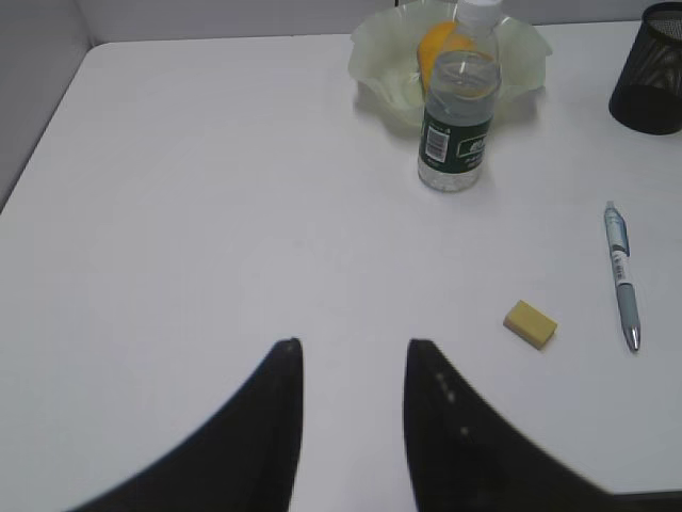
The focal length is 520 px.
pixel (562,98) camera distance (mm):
580
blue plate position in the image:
not in the image
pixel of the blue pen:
(620,274)
